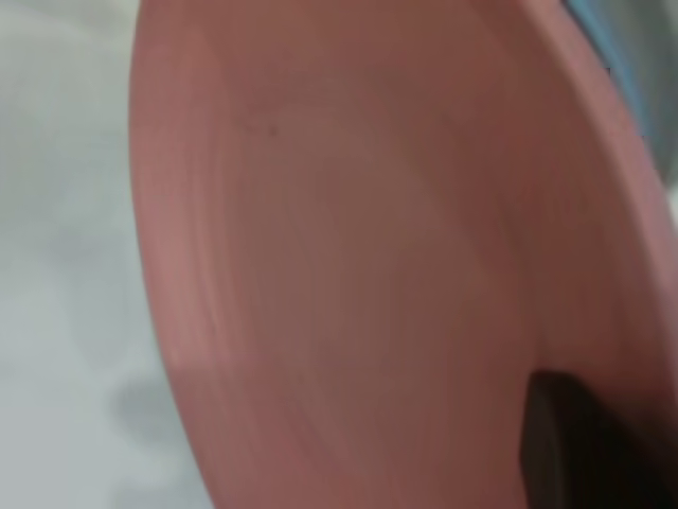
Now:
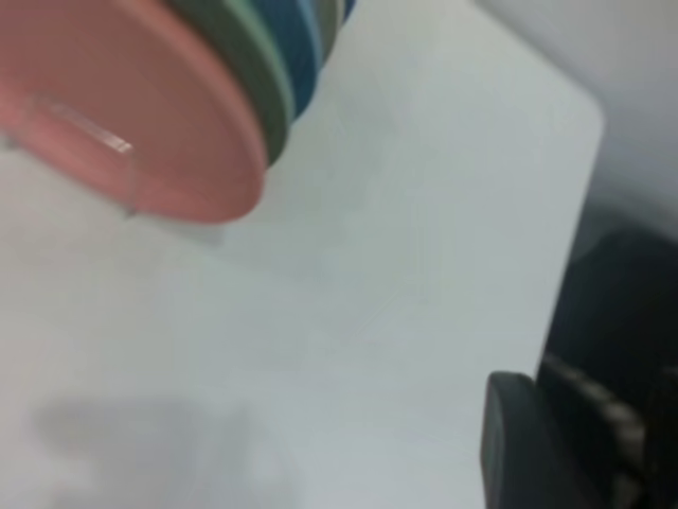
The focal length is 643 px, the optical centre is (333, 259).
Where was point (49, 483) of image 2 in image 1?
out of view
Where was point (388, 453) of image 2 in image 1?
out of view
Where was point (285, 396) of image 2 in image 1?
out of view
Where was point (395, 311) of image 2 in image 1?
out of view
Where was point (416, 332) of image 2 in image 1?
out of view
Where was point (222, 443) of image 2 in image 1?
out of view
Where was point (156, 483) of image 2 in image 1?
out of view
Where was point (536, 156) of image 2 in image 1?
out of view
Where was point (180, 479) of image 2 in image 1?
out of view
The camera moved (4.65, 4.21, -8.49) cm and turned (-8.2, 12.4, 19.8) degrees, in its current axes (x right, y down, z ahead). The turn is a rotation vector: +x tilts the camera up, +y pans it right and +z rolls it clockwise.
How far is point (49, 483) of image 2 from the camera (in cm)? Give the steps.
In image 1: out of view, so can't triangulate
Depth by eye: about 39.6 cm
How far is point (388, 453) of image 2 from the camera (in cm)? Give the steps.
In image 1: out of view, so can't triangulate
Depth by eye: about 49.7 cm
